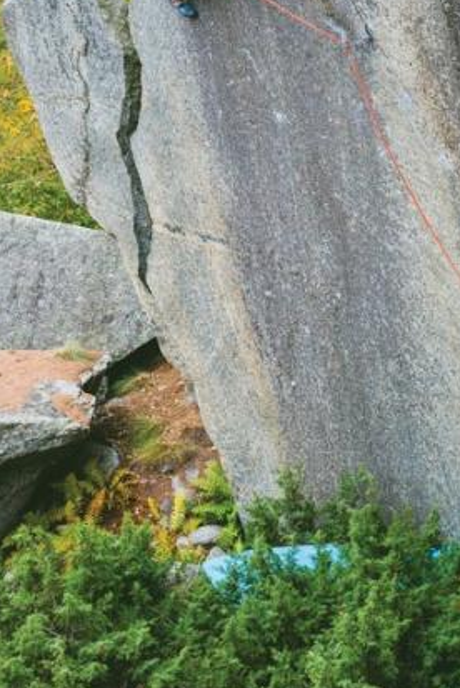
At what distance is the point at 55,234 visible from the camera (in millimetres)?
13653

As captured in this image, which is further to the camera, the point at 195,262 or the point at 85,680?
the point at 195,262

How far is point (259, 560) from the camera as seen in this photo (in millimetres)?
8508

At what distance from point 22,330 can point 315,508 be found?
205 inches

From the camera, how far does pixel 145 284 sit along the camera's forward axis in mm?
11881

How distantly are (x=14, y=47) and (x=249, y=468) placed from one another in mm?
5383

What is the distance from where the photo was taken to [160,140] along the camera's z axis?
1074 centimetres

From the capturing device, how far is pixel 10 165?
694 inches

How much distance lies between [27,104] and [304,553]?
37.6 ft

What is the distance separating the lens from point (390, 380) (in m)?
9.62

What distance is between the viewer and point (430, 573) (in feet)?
28.4

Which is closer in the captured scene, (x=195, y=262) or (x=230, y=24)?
(x=230, y=24)

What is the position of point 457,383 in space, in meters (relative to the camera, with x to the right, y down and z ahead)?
(1.77, 0.29, 9.16)

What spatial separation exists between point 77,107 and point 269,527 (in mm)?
4874

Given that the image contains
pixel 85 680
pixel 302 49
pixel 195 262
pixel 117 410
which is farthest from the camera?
pixel 117 410

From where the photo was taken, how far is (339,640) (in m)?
7.43

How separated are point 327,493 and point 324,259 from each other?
2.18m

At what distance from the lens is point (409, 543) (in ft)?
28.8

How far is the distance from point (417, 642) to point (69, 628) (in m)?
2.27

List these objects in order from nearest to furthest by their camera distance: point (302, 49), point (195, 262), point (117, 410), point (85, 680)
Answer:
point (85, 680) → point (302, 49) → point (195, 262) → point (117, 410)

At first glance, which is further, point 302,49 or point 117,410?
point 117,410

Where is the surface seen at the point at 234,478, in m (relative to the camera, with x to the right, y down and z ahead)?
(0.04, 1.28, 11.45)

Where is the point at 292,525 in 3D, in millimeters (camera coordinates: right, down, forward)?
(501, 1437, 9628)
